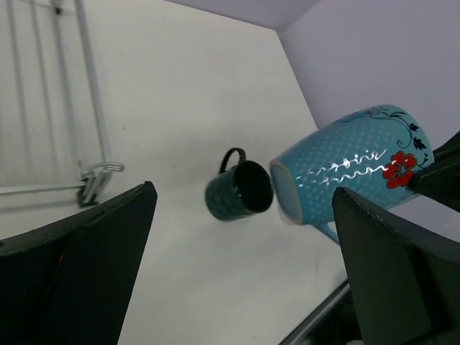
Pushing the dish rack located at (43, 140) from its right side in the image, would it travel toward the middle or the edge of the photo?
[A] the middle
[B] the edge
[B] the edge
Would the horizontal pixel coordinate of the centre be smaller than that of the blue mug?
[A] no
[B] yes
[B] yes
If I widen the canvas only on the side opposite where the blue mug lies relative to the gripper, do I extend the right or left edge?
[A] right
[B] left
[B] left
